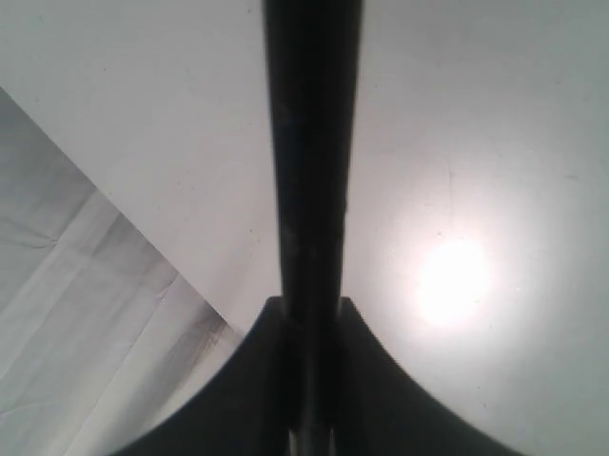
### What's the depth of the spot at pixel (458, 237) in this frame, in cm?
It's about 19.3 centimetres away.

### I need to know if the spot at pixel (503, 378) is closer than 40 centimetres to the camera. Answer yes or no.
Yes.

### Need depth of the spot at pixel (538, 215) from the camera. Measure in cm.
About 15.6 centimetres from the camera.

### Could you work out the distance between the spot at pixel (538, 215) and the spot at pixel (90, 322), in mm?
I get 596 millimetres.

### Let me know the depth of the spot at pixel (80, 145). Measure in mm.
I'd estimate 352 millimetres.

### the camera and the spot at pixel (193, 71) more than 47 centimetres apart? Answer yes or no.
No.

